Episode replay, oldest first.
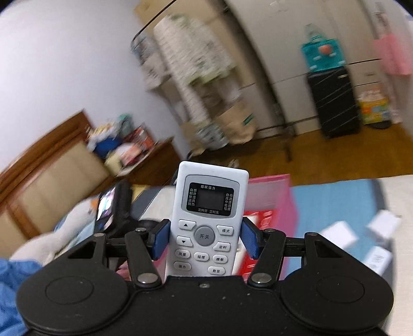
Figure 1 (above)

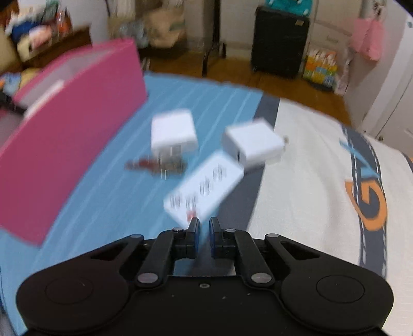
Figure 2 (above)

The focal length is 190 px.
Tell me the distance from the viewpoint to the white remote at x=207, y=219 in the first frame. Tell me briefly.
About 0.116 m from the camera.

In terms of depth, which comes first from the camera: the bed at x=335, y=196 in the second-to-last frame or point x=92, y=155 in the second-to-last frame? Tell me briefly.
The bed at x=335, y=196 in the second-to-last frame is in front.

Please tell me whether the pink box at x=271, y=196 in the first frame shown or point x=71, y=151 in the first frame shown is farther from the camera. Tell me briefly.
My answer is point x=71, y=151 in the first frame shown.

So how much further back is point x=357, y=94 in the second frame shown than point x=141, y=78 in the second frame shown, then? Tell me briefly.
About 0.638 m.

